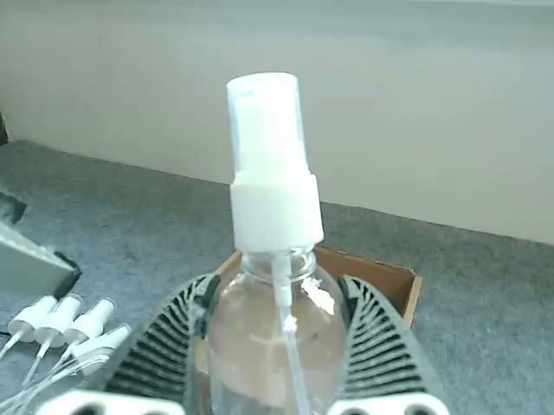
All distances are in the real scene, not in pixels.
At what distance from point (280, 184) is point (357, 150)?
383 mm

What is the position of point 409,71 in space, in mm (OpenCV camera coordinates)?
(127, -142, 407)

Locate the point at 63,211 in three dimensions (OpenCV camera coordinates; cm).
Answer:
(-27.1, 0.4, 47.7)

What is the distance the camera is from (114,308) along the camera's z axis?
330 mm

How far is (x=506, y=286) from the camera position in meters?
0.37

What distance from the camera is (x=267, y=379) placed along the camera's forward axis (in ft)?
0.33

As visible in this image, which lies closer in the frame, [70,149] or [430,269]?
[430,269]

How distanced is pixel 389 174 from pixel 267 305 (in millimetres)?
388

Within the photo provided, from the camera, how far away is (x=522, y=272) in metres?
0.39

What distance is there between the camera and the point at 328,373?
10.1cm

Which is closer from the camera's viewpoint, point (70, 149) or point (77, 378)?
point (77, 378)

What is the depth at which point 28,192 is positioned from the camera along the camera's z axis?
20.45 inches

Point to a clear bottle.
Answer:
(260, 346)

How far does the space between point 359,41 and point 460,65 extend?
0.342 ft

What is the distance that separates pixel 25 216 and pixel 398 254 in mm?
434

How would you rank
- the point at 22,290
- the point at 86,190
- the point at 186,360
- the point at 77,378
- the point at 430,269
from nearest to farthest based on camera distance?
the point at 186,360
the point at 22,290
the point at 77,378
the point at 430,269
the point at 86,190

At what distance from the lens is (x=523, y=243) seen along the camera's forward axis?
1.418 feet

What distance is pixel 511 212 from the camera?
433 millimetres
